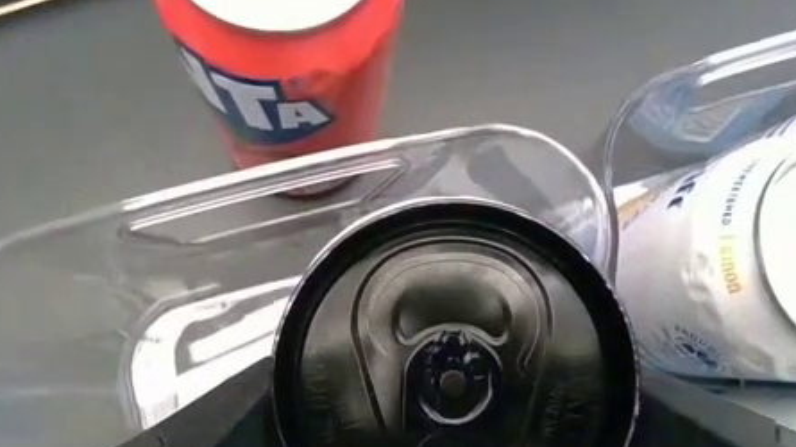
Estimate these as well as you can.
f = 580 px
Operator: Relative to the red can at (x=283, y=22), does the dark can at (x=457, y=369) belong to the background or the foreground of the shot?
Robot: the foreground
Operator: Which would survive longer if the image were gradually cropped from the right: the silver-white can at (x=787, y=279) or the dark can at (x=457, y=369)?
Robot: the dark can
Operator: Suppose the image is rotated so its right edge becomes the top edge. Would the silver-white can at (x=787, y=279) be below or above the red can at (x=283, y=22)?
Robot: above
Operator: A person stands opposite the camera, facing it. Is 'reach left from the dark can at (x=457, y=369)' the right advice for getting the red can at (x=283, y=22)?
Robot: no
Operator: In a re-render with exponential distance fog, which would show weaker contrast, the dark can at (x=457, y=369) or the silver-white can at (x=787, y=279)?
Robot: the silver-white can
